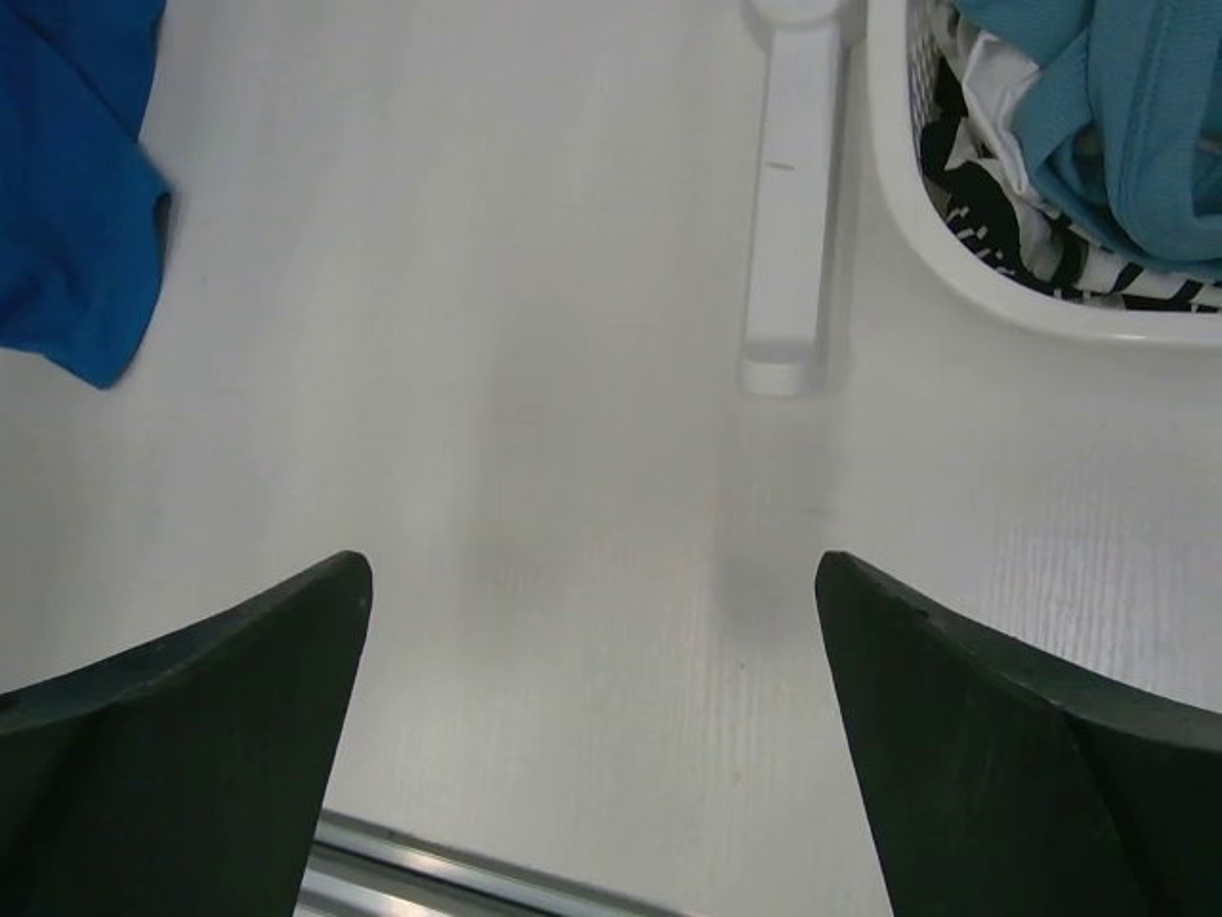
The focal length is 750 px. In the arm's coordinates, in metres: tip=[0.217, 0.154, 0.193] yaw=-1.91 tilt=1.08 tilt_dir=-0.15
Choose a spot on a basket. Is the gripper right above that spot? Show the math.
Basket: at (921, 230)
Where the gripper would land: (743, 584)
Offset right in the image: about 0.073 m
Offset up in the image: about 0.105 m
Image right, in the arm's axes = (cos(yaw), sin(yaw)) = (cos(-1.91), sin(-1.91)) = (-0.333, -0.943)
Image up, in the arm's axes = (-sin(yaw), cos(yaw)) = (0.943, -0.333)
Move = offset right * image right + offset up * image up = 0.073 * (-0.333, -0.943) + 0.105 * (0.943, -0.333) = (0.075, -0.104) m
Target = tip + move = (0.217, 0.154) + (0.075, -0.104) = (0.292, 0.050) m
Distance to move = sqrt(0.075^2 + (-0.104)^2) = 0.128 m
Lined up (within 0.02 m)? 0.128 >= 0.02, so no
